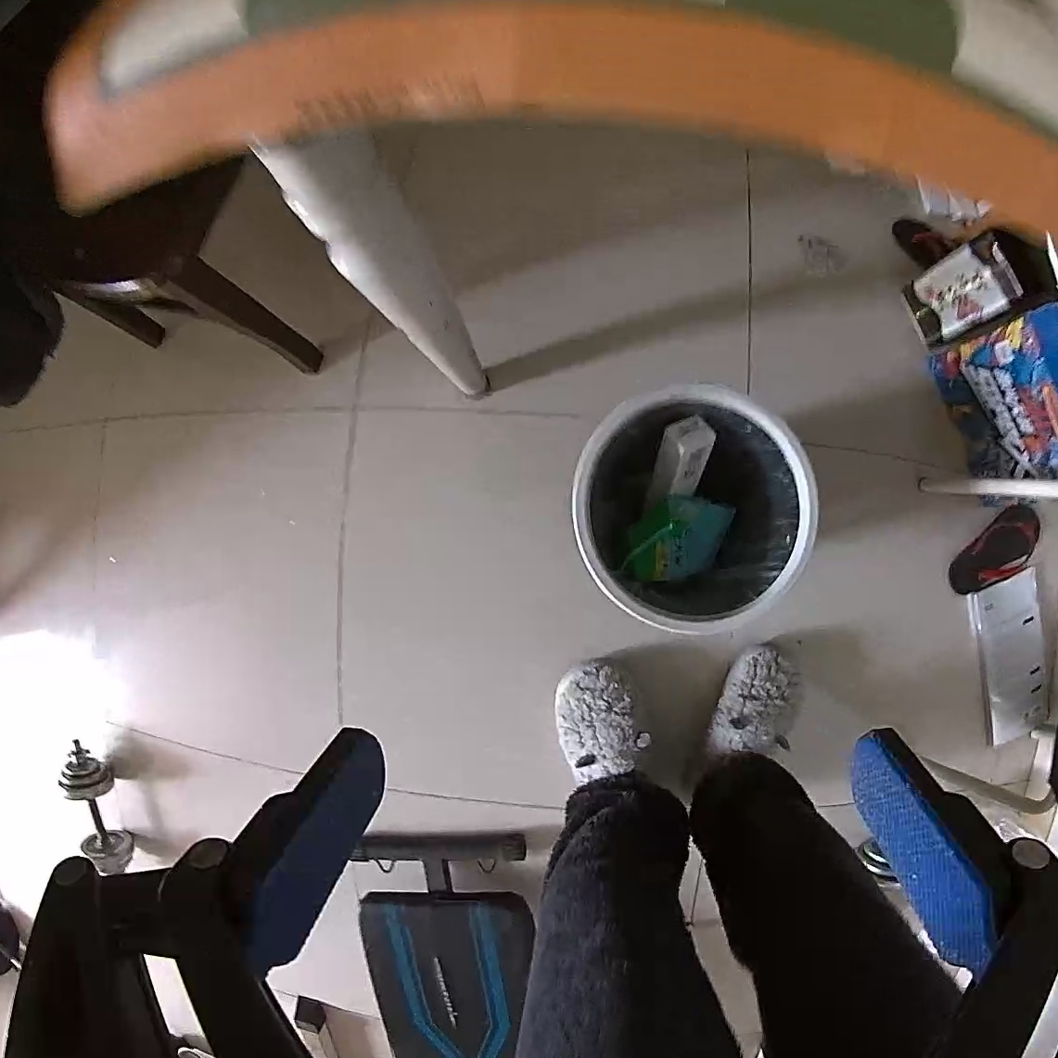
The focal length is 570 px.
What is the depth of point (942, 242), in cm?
79.6
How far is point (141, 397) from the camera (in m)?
0.740
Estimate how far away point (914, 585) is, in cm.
85.0
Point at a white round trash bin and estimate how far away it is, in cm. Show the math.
Position in the image: (757, 470)
Opposite edges: (694, 385), (694, 634)
Size in the image = 634 - 385 = 249 px
Actual size ~ 24.9 cm
Distance = focal length * actual size / size in the image = 570 * 24.9 / 249 = 57.0 cm
